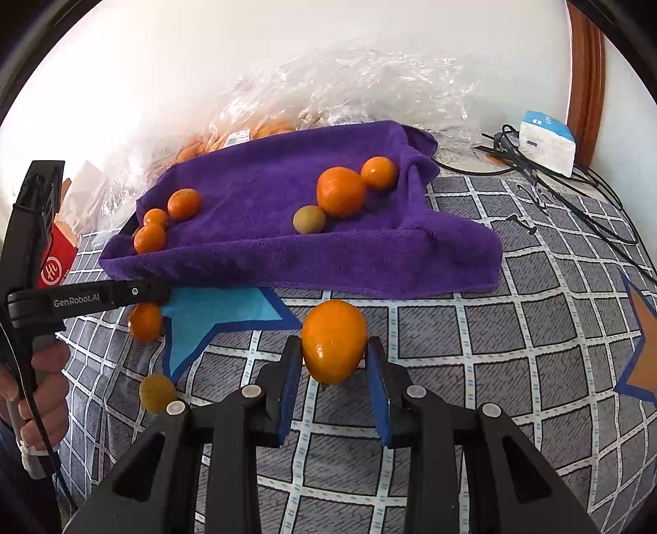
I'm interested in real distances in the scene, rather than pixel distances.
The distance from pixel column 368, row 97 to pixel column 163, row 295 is 355 millimeters.
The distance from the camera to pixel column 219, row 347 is 155 millimeters.
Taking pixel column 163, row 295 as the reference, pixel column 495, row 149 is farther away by 96 millimeters.
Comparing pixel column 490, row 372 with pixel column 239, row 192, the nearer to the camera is pixel column 490, row 372.
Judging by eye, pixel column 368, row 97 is 292 millimeters from the camera.
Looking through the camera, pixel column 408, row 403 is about 73 millimeters away.
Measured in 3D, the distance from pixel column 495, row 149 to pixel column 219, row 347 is 403 millimeters.
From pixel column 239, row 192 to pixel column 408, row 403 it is 272 millimeters.
